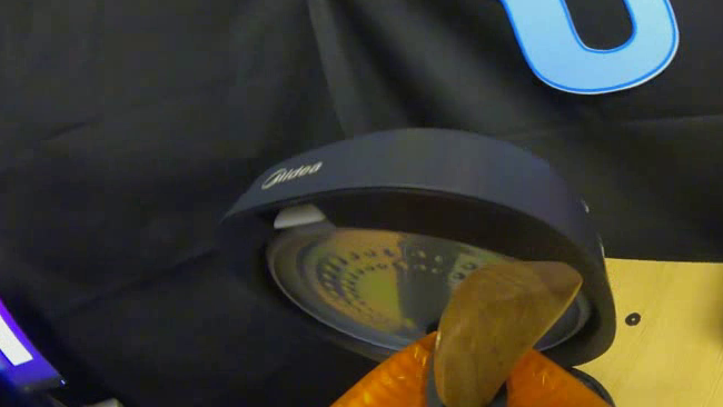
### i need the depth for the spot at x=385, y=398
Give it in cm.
About 9.2 cm.

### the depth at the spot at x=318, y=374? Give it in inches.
40.6 in from the camera.

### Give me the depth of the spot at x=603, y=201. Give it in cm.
53.3 cm from the camera.

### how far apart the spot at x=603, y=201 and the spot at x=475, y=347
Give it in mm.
roughly 591 mm

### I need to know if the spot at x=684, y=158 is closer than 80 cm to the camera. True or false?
true

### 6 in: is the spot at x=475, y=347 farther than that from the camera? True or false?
false

